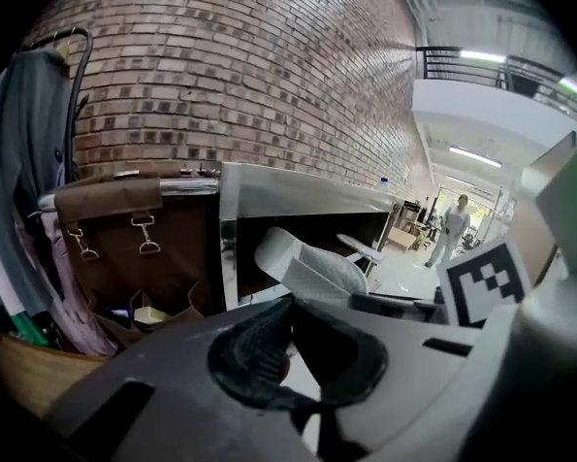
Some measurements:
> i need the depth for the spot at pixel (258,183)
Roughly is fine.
Approximately 21cm.
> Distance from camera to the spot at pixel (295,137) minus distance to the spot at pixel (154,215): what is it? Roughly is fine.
Approximately 58cm.
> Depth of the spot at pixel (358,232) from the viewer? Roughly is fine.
Approximately 78cm.
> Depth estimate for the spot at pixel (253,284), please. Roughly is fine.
Approximately 38cm.
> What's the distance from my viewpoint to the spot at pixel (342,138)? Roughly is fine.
Approximately 93cm.
